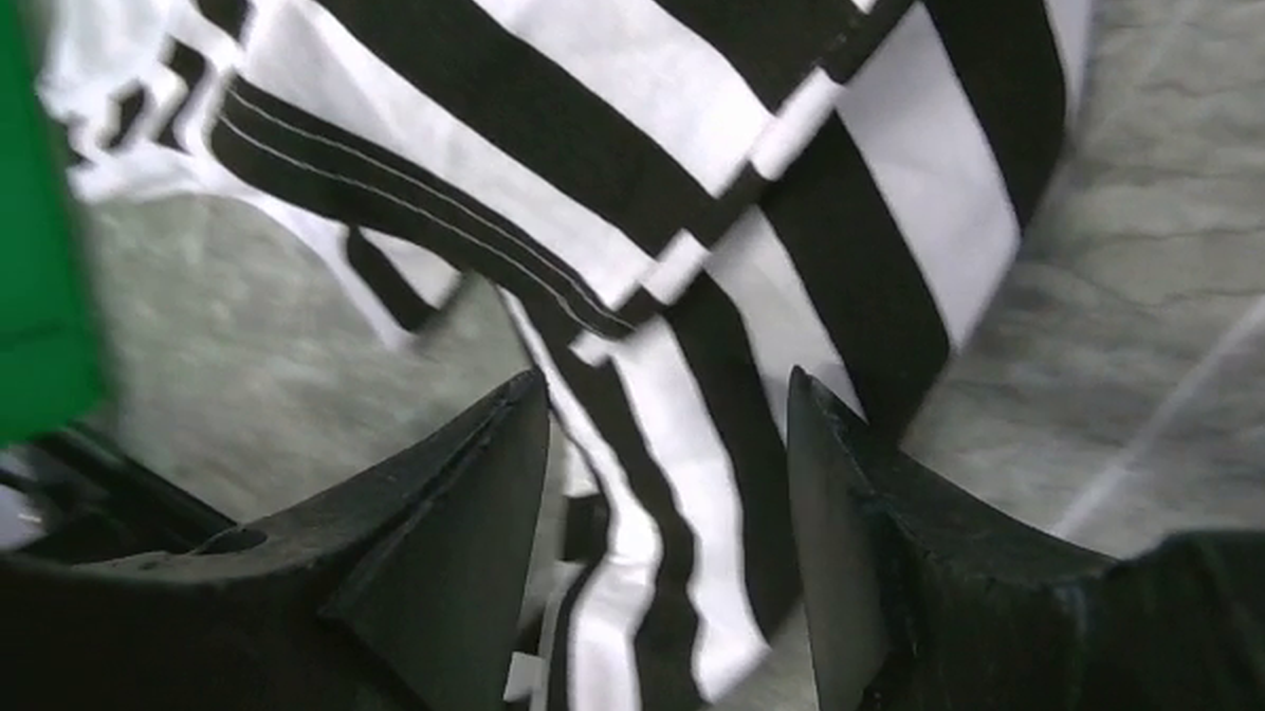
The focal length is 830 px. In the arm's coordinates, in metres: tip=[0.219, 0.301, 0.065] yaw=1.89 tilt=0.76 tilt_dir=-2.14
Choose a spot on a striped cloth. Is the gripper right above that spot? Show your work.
Striped cloth: at (711, 68)
Spot straight below the gripper: (720, 358)
Offset right in the picture ≈ 0.009 m
Offset up in the picture ≈ 0.057 m
Picture right, in the arm's axes = (cos(yaw), sin(yaw)) = (cos(1.89), sin(1.89)) = (-0.314, 0.949)
Picture up, in the arm's axes = (-sin(yaw), cos(yaw)) = (-0.949, -0.314)
Move = offset right · picture right + offset up · picture up = 0.009 · (-0.314, 0.949) + 0.057 · (-0.949, -0.314) = (-0.057, -0.009) m
New position = tip + move = (0.219, 0.301) + (-0.057, -0.009) = (0.162, 0.292) m
Distance to move = √((-0.057)² + (-0.009)²) = 0.058 m
Lined up (within 0.02 m)? 0.058 ≥ 0.02, so no
